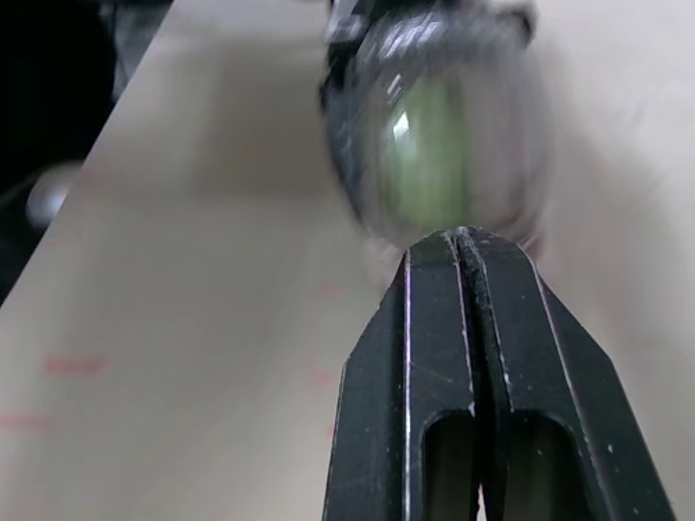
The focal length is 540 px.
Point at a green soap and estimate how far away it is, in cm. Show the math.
Location: (423, 174)
Endpoints: (381, 157), (465, 155)
Span in pixels = sqrt((465 - 381)^2 + (157 - 155)^2) = 84 px
Real span: about 2.0 cm
Depth = focal length * real span / span in pixels = 540 * 2.0 / 84 = 12.9 cm
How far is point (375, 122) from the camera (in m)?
0.133
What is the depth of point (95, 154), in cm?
25.6
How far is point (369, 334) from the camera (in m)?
0.067
